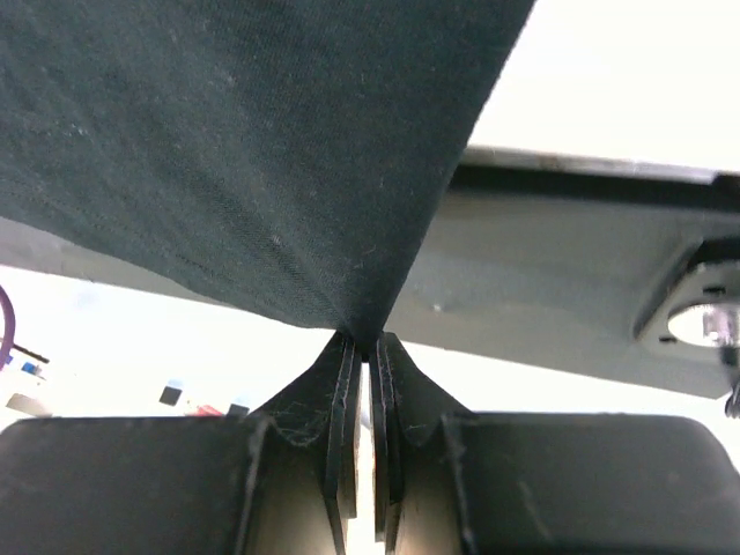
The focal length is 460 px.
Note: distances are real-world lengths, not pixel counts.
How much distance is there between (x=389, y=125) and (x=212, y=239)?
9.5 centimetres

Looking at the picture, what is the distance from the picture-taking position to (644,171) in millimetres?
119

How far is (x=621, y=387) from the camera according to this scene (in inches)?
9.35

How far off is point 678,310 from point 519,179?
0.233ft

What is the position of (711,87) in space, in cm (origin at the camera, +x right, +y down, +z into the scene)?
(7.3, -4.0, 9.6)

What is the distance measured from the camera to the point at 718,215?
0.12 meters

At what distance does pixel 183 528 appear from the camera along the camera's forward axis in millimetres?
28

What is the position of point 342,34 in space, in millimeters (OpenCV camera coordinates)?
(-5, -49, 91)

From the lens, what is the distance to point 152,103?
129 millimetres

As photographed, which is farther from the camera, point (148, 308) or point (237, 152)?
point (148, 308)

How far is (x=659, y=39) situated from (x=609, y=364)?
6.55 inches

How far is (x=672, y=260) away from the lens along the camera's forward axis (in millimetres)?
143

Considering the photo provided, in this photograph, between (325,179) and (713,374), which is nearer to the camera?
(325,179)

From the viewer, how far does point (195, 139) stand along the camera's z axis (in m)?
0.13

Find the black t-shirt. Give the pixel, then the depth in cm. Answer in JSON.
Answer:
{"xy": [232, 139], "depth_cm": 12.5}

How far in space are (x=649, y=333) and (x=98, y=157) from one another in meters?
0.21

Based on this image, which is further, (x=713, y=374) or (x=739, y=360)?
(x=713, y=374)

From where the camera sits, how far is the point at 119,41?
0.12m
